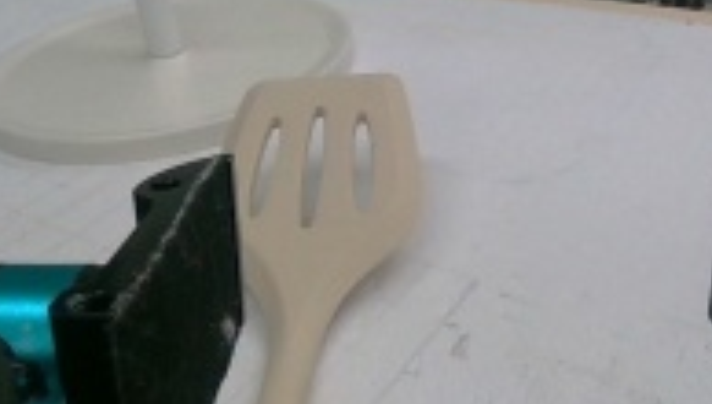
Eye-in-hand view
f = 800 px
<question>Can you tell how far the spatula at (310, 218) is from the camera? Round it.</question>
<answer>0.29 m</answer>
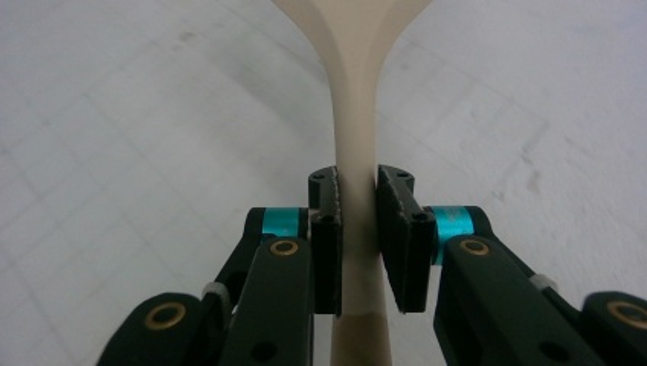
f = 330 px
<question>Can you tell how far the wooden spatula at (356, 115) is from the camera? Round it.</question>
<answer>0.10 m</answer>
